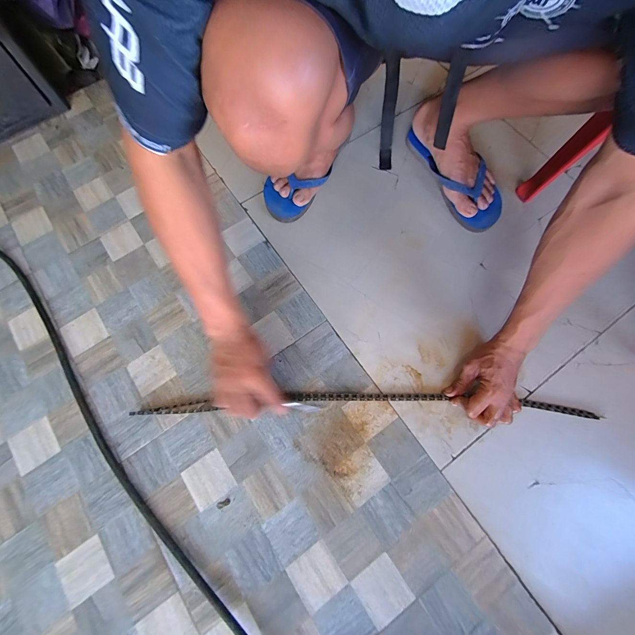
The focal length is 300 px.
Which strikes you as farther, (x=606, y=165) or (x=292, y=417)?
(x=292, y=417)

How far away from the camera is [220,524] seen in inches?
17.52

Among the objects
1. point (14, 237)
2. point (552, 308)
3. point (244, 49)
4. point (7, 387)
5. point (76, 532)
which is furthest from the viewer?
point (14, 237)

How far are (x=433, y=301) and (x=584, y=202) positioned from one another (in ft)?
0.852

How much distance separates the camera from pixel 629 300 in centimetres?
54.1

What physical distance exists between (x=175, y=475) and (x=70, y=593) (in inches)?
7.63

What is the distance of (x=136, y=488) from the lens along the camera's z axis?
46.1 centimetres

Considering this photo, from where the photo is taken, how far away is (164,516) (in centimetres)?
44.8

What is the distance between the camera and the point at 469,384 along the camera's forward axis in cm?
48.0

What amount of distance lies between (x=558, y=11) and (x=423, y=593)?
650 millimetres

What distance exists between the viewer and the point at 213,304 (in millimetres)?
407

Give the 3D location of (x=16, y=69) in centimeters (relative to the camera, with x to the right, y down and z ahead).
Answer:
(-58.8, -48.3, 58.9)

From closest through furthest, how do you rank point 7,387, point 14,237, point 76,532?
point 76,532, point 7,387, point 14,237

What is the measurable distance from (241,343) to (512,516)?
0.481 meters

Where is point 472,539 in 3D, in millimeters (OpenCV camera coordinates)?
(224, 321, 436)

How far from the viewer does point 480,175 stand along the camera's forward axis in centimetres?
57.7

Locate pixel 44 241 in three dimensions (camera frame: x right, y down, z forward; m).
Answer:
(-0.533, -0.148, 0.591)

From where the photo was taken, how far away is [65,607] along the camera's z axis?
416 millimetres

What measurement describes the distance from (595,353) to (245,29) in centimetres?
66.0

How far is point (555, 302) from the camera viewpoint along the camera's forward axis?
0.394m

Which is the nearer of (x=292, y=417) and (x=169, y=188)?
(x=169, y=188)

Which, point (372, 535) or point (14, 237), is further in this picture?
point (14, 237)

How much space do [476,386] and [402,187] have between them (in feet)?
1.354
